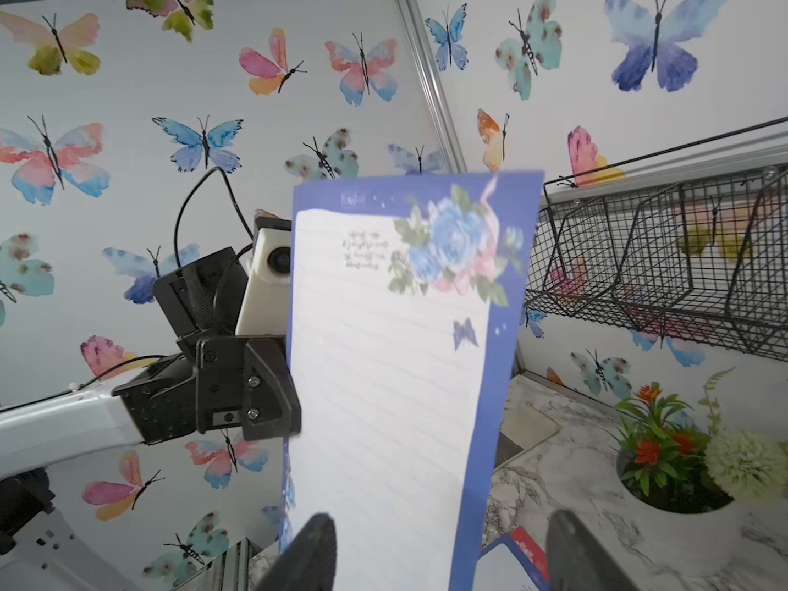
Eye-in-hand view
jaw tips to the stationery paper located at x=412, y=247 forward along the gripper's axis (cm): 6.6
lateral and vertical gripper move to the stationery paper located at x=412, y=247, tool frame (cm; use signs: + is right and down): -0.8, -5.2
